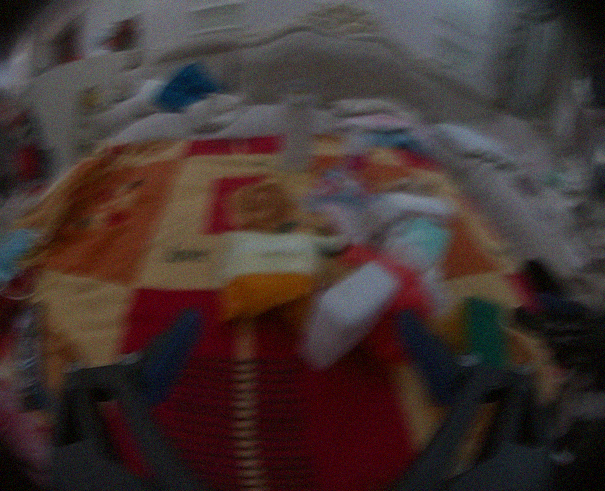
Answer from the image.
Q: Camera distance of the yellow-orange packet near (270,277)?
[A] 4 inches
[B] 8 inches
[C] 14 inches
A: [B] 8 inches
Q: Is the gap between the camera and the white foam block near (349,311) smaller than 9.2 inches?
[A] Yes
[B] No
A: [A] Yes
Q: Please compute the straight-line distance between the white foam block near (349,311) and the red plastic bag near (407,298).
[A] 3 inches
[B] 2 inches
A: [A] 3 inches
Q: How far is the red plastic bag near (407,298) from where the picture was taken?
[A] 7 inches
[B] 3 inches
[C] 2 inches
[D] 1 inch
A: [A] 7 inches
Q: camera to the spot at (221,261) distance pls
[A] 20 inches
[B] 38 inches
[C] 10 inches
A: [C] 10 inches
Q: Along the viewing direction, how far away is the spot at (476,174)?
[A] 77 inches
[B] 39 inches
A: [B] 39 inches
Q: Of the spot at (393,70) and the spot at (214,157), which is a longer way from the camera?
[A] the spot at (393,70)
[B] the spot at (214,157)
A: [A] the spot at (393,70)
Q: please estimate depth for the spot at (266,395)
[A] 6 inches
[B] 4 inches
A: [A] 6 inches
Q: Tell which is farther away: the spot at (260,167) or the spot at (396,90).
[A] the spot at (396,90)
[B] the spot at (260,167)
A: [A] the spot at (396,90)
